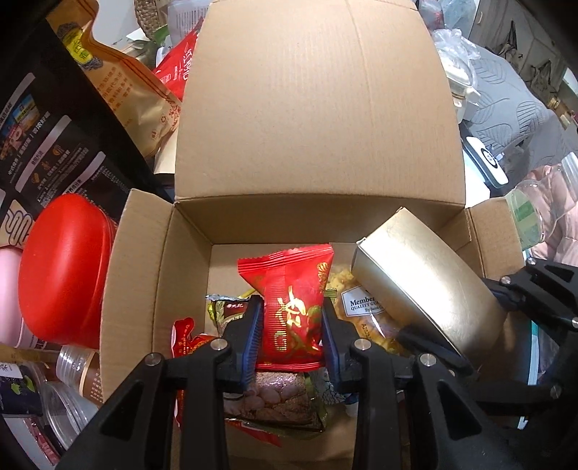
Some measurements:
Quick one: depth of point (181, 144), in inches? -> 5.4
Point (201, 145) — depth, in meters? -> 0.137
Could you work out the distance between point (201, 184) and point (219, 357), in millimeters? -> 115
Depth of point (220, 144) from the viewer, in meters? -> 0.137
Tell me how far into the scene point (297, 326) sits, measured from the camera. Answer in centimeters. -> 9.3
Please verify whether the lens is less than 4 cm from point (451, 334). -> nope
